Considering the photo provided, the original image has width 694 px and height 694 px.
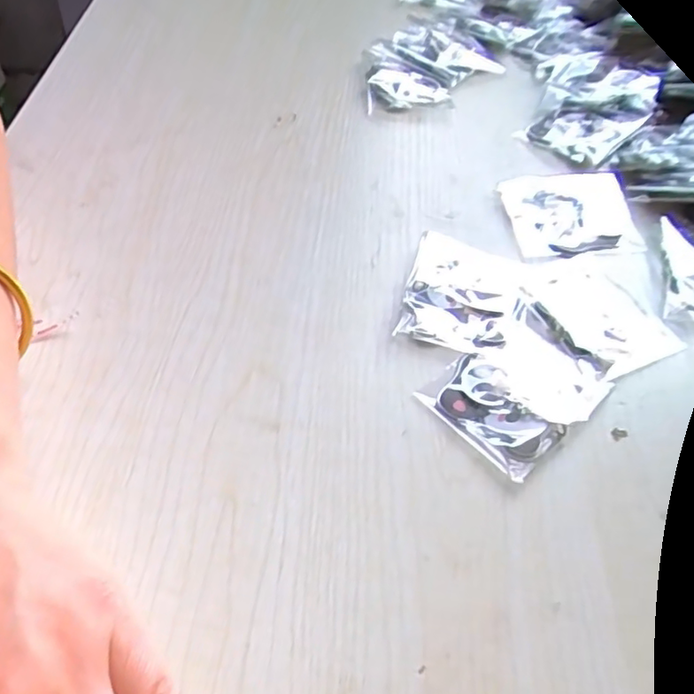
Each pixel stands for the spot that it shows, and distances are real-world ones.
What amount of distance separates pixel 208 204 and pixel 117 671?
233mm

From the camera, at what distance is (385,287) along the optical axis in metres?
0.296

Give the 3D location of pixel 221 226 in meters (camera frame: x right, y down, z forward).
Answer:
(-0.067, -0.065, 0.322)

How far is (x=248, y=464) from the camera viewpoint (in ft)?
0.787

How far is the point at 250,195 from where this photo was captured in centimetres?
33.6

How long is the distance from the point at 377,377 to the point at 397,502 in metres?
0.059

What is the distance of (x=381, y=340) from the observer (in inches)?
10.99

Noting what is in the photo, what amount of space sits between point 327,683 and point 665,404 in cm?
18.5

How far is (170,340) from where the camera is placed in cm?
27.4

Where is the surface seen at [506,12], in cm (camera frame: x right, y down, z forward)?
(12.2, -25.5, 45.6)

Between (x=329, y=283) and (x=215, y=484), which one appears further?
(x=329, y=283)

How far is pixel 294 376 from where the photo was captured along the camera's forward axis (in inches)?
10.50

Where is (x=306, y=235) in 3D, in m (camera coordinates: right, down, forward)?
(-0.021, -0.059, 0.319)

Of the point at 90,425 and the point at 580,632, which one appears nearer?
the point at 580,632

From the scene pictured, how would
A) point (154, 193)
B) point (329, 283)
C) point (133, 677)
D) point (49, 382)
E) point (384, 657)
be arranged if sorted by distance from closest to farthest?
point (133, 677) → point (384, 657) → point (49, 382) → point (329, 283) → point (154, 193)

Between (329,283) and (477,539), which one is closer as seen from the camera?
(477,539)

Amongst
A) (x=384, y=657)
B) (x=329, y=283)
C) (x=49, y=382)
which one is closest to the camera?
(x=384, y=657)

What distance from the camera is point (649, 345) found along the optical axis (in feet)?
0.922

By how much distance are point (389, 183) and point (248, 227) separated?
0.085m

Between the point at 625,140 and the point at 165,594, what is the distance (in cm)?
34.5

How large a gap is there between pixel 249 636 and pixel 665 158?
32.8 cm

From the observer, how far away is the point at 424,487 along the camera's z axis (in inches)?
9.31

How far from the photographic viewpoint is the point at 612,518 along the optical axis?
0.233 metres
